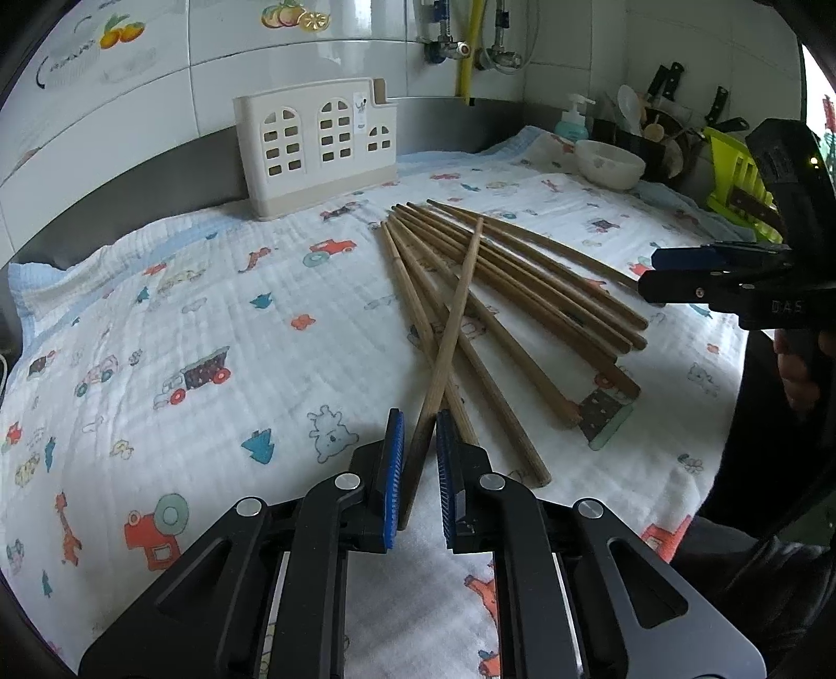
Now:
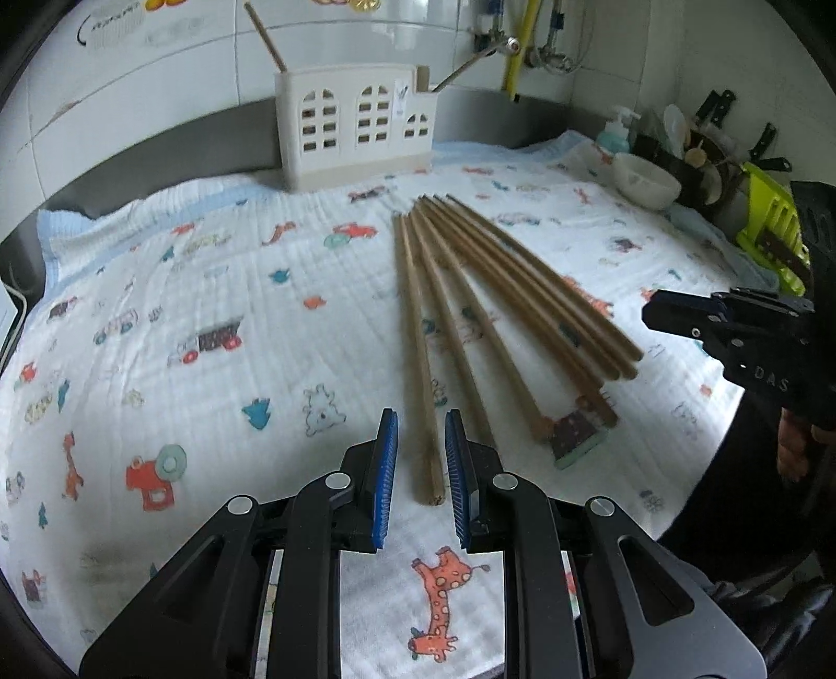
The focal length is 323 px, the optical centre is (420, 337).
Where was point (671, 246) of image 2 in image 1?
[647, 220]
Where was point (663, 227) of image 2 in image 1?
[634, 205]
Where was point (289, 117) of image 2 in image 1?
[252, 141]
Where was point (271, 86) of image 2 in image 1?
[231, 113]
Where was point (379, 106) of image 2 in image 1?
[340, 121]
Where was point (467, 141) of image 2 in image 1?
[429, 150]
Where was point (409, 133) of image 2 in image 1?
[372, 147]
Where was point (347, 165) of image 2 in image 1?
[314, 186]
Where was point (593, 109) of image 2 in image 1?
[547, 102]
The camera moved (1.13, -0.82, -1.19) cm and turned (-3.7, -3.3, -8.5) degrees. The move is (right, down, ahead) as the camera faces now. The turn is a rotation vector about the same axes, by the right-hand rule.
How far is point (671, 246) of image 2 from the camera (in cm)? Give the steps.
Same point in image 1: (647, 220)
Lens distortion: too large to triangulate
Depth: about 31.1 cm
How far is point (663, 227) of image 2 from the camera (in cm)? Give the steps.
Same point in image 1: (634, 205)
Lens distortion: too large to triangulate
Depth: about 35.0 cm
